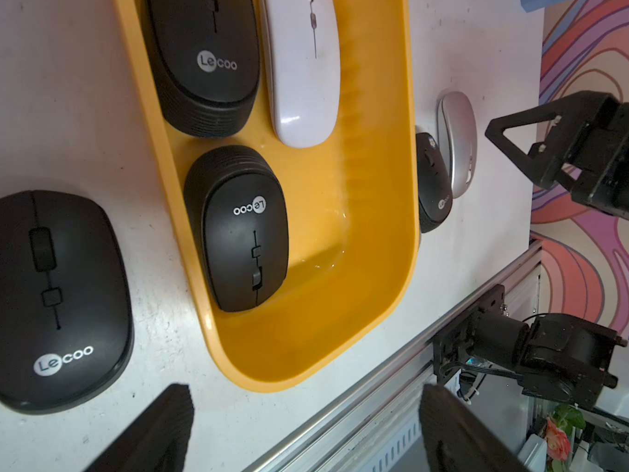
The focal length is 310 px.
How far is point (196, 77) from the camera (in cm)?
15.1
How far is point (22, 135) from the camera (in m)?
0.139
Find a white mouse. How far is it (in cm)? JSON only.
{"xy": [457, 132], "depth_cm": 33.5}
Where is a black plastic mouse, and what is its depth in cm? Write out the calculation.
Location: (235, 205)
Edges: (220, 147), (262, 303)
Span in the image = sqrt((262 - 220)**2 + (303 - 147)**2) = 162 px
Physical span ~ 9.6 cm
Distance = focal length * physical span / span in the image = 310 * 9.6 / 162 = 18.4 cm
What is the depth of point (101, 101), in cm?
15.5
